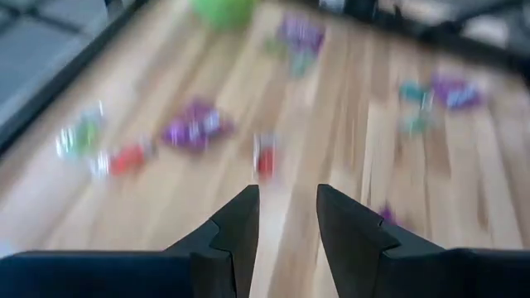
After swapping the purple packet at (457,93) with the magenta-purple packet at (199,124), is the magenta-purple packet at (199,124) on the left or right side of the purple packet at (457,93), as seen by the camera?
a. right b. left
a
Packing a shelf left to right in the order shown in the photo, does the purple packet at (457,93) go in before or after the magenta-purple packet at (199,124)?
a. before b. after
b
